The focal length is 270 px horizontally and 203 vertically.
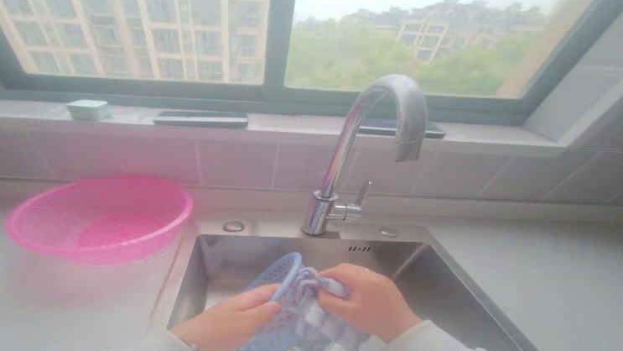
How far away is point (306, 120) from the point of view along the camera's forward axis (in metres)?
0.595

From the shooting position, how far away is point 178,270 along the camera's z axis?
0.355 meters

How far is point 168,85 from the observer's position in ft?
1.971

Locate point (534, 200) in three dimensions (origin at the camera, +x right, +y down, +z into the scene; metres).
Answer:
(0.459, 0.085, 0.667)

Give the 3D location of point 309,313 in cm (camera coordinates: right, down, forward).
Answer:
(0.2, 21.0, 27.3)

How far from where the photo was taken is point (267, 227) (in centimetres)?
130.9

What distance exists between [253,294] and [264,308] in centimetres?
2.2

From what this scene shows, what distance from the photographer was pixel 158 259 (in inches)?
14.62

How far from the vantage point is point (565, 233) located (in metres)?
0.671

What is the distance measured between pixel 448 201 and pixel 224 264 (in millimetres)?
507

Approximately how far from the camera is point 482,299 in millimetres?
426

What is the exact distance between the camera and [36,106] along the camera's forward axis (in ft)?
1.632

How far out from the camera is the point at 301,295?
29.3 centimetres

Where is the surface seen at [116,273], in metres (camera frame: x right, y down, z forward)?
(-0.297, 0.192, 0.326)

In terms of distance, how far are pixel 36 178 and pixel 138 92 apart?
0.327 metres
